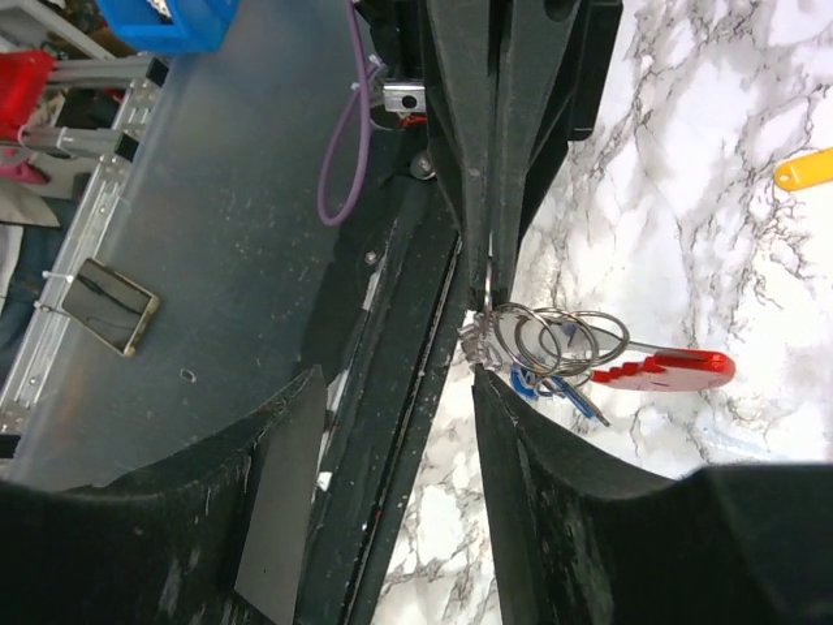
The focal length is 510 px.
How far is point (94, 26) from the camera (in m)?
1.77
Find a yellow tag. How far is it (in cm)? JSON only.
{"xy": [811, 169], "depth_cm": 34.6}
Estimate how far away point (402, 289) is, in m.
0.46
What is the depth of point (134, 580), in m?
0.06
